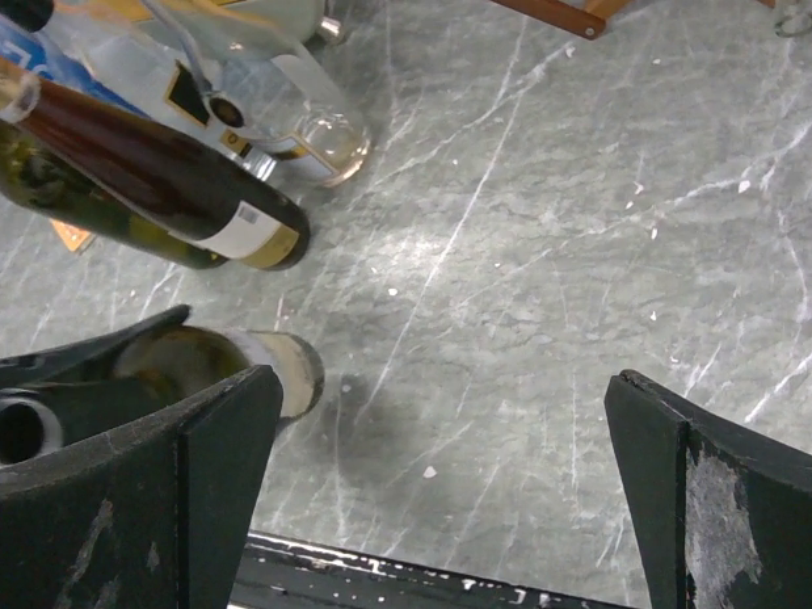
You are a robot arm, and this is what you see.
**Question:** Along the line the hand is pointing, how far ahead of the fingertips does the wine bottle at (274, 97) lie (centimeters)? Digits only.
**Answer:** 33

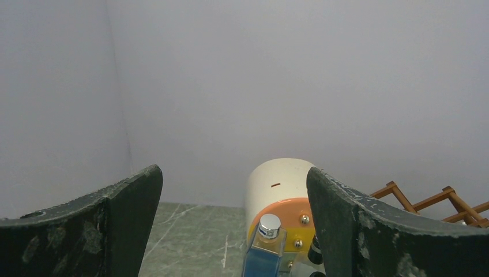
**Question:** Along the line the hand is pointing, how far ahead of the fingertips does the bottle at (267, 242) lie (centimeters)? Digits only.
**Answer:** 4

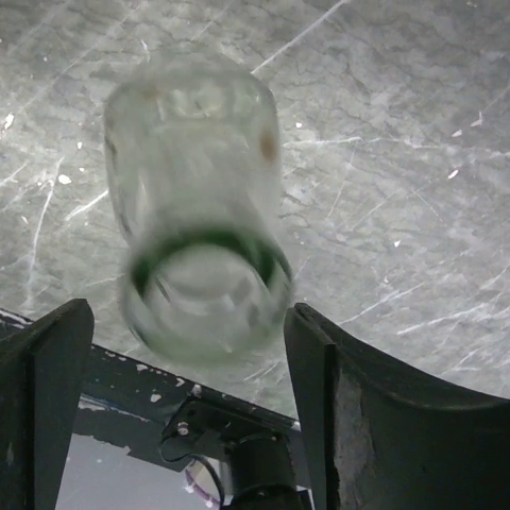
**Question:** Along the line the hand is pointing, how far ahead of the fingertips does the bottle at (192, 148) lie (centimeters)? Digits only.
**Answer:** 17

